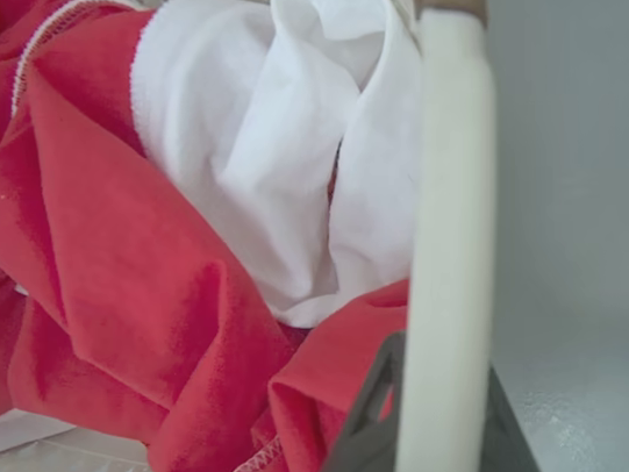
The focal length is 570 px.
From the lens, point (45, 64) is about 19.3 cm away.
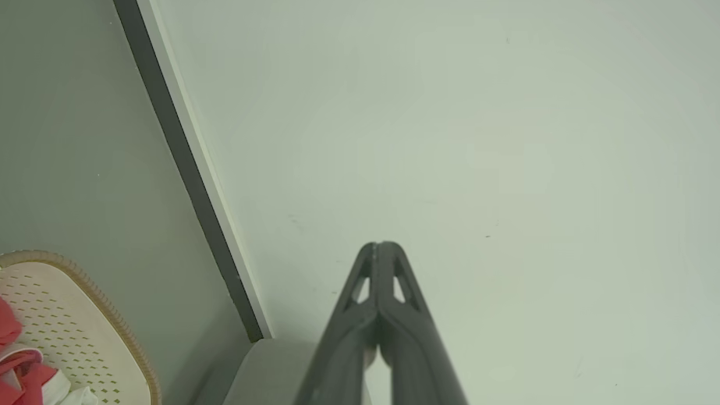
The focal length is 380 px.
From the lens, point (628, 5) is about 51.5 cm away.
